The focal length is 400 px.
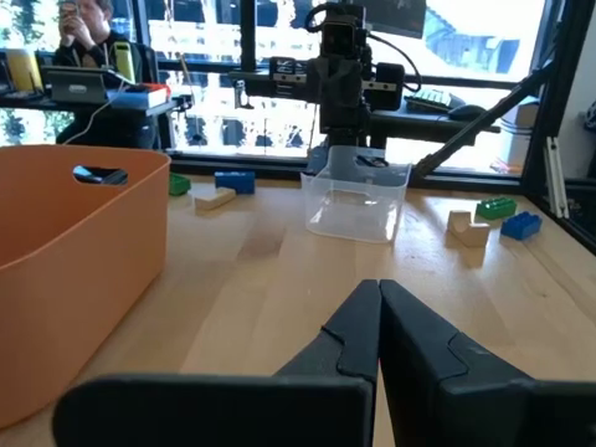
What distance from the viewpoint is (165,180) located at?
0.42m

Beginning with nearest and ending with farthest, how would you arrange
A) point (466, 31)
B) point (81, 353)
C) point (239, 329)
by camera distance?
point (81, 353) < point (239, 329) < point (466, 31)

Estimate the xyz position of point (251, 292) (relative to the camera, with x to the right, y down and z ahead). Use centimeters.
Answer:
(-4.9, 7.5, 44.2)

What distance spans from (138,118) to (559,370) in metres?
2.25

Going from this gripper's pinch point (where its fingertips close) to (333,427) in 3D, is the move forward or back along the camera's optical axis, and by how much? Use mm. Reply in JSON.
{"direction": "back", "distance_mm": 72}

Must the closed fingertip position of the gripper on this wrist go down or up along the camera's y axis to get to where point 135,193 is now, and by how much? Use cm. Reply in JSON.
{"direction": "up", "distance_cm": 4.6}

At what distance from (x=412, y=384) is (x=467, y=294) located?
41.5 cm

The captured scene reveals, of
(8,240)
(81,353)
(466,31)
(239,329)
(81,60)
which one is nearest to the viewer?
(81,353)

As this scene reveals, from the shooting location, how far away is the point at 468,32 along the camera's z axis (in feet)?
10.78

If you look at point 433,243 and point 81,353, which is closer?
point 81,353

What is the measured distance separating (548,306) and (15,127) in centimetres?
360.2

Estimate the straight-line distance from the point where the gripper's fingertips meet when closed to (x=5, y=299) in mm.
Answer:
229

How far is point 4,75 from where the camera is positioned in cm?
238.2

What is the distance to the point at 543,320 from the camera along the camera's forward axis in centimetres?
39.3

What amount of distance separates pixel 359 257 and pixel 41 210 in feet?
1.22

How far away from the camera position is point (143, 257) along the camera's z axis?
40.5cm

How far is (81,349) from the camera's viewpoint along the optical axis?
326 mm

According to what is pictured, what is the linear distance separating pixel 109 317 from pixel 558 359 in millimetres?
401

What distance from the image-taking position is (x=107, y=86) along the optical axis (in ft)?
6.99

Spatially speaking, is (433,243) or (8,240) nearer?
(8,240)

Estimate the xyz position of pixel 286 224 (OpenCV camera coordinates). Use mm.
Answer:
(-16, 1, 615)

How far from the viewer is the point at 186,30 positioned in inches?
130.14

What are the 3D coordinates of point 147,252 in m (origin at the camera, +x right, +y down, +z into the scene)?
(-0.148, 0.029, 0.413)

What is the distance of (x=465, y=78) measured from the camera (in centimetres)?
348.8

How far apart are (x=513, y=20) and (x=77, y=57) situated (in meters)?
3.22

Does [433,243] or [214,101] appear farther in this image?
[214,101]

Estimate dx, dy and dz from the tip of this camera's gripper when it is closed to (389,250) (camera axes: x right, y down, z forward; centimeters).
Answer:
(10.4, 1.6, 43.2)
